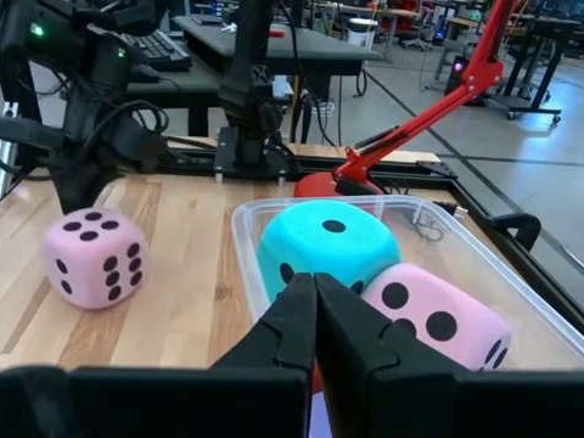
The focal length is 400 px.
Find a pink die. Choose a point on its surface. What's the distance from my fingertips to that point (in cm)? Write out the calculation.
Where the fingertips would meet: pixel (314, 287), depth ≈ 10.9 cm
Pink die: pixel (95, 247), depth ≈ 36.8 cm
Forward = object depth − fingertip depth = 36.8 − 10.9 = 25.9 cm
Right of the fingertips ≈ -17.8 cm
Down from the fingertips ≈ 0.7 cm
Straight-line distance = √(forward² + right² + down²) = √(25.9² + (-17.8)² + 0.7²) = 31.4 cm
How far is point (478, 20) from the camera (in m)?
4.705
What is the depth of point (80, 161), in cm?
41.2
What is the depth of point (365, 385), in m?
0.061
